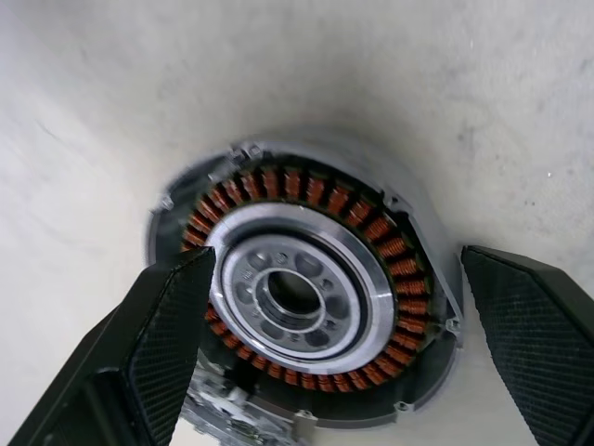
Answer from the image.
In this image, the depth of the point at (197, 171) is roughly 0.10 meters.
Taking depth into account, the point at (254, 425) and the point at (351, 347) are 0.05 meters apart.
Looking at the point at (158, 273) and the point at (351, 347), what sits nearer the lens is the point at (158, 273).
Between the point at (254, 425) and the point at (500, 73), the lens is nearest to the point at (500, 73).
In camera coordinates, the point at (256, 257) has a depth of 0.10 meters.
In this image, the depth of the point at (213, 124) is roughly 0.12 meters.
